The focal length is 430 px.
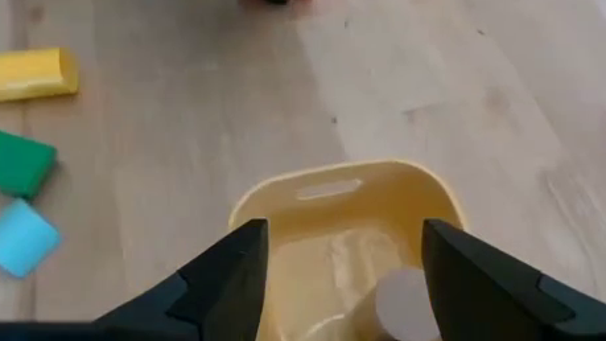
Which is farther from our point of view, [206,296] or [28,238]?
[28,238]

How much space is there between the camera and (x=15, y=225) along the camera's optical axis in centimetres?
22.4

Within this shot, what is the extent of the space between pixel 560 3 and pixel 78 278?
15.29 inches

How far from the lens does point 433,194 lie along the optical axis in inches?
7.98

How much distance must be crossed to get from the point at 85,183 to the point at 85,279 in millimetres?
58

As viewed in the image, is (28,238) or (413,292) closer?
(413,292)

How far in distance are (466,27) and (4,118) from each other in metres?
0.326

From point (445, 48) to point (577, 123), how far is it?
0.334 feet

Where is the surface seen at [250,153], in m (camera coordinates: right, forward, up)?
(-0.033, 0.266, 0.010)

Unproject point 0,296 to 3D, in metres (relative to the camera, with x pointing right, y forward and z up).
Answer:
(-0.160, 0.226, -0.066)

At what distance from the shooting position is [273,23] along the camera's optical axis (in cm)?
31.3

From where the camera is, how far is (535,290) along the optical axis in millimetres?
67

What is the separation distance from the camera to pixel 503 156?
0.271 m

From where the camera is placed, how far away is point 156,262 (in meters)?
0.236

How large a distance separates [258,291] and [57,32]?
0.977ft

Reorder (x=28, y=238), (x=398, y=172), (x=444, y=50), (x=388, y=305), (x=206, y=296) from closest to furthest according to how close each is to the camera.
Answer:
1. (x=206, y=296)
2. (x=388, y=305)
3. (x=398, y=172)
4. (x=28, y=238)
5. (x=444, y=50)

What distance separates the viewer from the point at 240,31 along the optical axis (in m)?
0.309

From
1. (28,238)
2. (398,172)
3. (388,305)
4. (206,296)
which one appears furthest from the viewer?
(28,238)

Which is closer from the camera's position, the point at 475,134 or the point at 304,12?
the point at 475,134

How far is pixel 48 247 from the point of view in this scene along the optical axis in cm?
23.5

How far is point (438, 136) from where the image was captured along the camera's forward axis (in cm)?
27.6

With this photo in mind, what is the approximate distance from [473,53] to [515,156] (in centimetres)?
8.5

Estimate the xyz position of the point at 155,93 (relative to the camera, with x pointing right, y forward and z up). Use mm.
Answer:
(-99, 284, 52)
